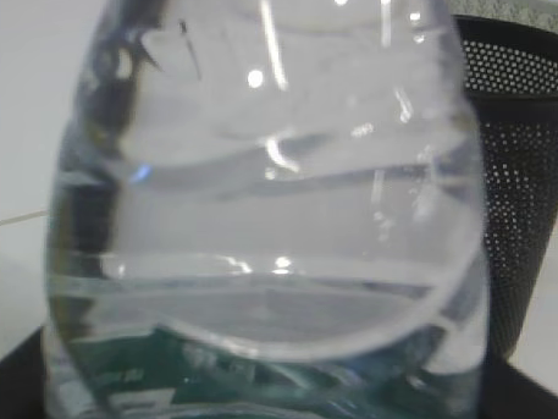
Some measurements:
Measured from the camera, the pen holder @ (535, 141) is 17.6 cm away.
Pixel (26, 287) is at a depth of 23.5 cm.
Pixel (15, 290) lies at roughly 23.3 cm from the camera.
Measured in 3D, the distance from pixel (26, 287) to the pen holder @ (535, 141) is 18.9 cm.
Measured from the camera, pixel (530, 345) is 23.0 cm away.
Pixel (541, 167) sits 18.2 cm from the camera.
Between pixel (519, 45) and pixel (98, 302), the one lying at greater depth is pixel (519, 45).
As far as I can tell, pixel (463, 56) is 24.1 cm from the camera.
